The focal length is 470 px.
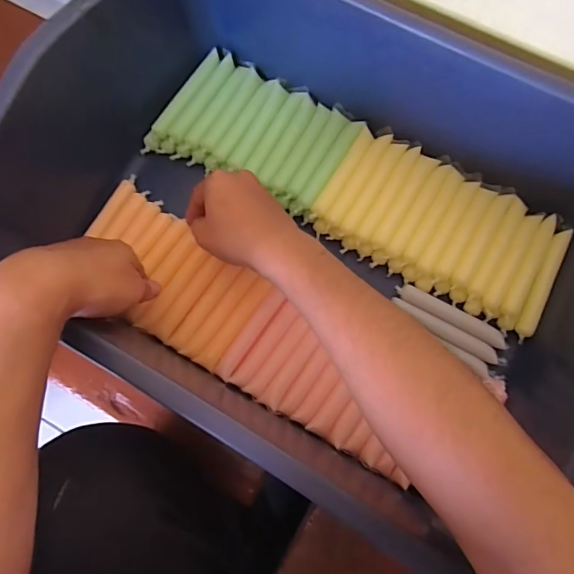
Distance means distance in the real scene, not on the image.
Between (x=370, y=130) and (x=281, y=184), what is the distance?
0.109m

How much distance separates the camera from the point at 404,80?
0.439 m

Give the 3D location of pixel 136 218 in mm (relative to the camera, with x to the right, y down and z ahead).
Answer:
(-151, -68, 490)

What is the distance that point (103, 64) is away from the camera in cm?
44.6

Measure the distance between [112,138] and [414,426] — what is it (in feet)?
1.331

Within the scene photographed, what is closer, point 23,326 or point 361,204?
point 23,326

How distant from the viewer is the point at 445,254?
445 mm

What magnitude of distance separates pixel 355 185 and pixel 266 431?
0.254 m

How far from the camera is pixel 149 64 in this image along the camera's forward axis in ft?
1.592

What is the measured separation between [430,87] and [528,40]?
0.271ft

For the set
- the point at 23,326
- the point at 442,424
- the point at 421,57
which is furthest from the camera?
the point at 421,57

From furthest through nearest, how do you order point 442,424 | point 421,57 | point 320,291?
point 421,57 → point 320,291 → point 442,424

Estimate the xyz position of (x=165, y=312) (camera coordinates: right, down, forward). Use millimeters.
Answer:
(-113, 25, 447)

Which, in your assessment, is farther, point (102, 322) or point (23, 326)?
point (102, 322)

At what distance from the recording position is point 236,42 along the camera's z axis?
1.663 feet

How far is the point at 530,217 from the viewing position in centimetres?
45.4

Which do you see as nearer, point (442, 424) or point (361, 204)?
point (442, 424)

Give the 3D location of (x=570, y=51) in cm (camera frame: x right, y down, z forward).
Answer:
(22.5, -18.5, 37.3)

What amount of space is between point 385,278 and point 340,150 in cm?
14.0

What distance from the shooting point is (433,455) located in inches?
9.55

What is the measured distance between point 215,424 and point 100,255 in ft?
0.443

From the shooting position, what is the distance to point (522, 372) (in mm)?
419

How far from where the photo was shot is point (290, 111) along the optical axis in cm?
50.3
